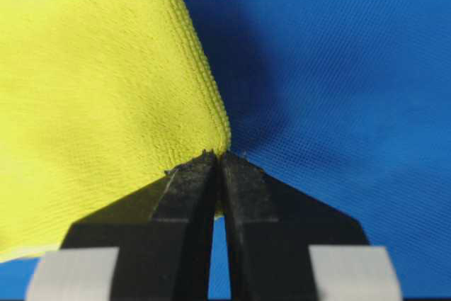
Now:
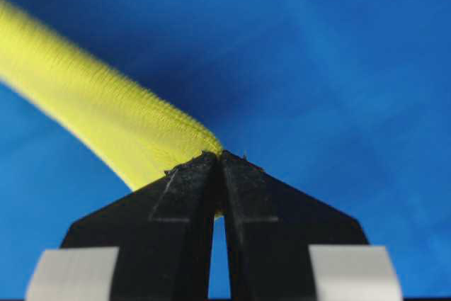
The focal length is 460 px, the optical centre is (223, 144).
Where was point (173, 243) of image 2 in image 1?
on the gripper
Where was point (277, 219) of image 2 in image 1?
on the gripper
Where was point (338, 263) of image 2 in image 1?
on the gripper
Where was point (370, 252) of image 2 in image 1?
on the gripper
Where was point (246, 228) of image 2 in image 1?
on the gripper
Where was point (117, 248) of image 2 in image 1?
on the gripper
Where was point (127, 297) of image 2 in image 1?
on the gripper
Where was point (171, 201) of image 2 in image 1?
on the gripper
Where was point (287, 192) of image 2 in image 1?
on the gripper
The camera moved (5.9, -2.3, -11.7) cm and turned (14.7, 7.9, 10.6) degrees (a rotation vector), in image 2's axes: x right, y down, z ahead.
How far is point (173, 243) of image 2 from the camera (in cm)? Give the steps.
Match in image 1: it moves with the camera, so can't triangulate
Estimated depth ≈ 8.0 cm
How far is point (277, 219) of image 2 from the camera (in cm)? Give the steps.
Match in image 1: it moves with the camera, so can't triangulate
Estimated depth ≈ 8.8 cm
